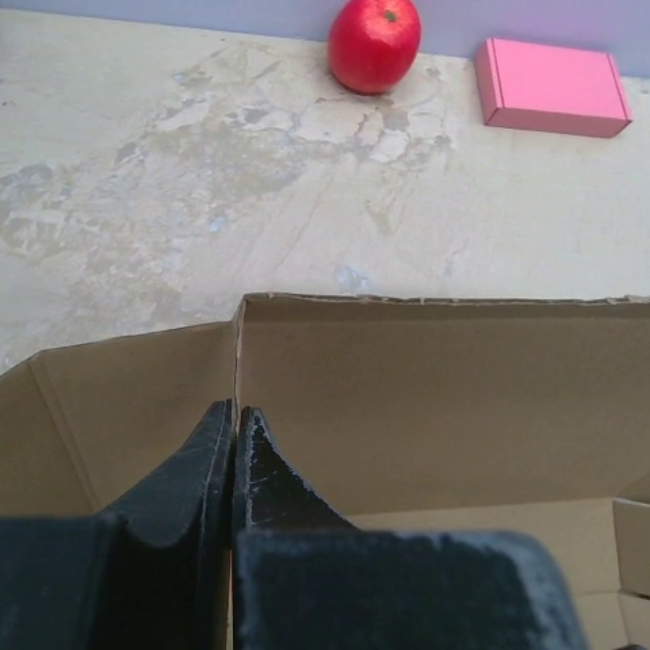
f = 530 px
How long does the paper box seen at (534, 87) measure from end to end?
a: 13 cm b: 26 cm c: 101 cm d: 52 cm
a
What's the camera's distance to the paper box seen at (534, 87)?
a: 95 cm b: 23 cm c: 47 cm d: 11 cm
c
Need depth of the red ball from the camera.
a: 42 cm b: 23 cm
a
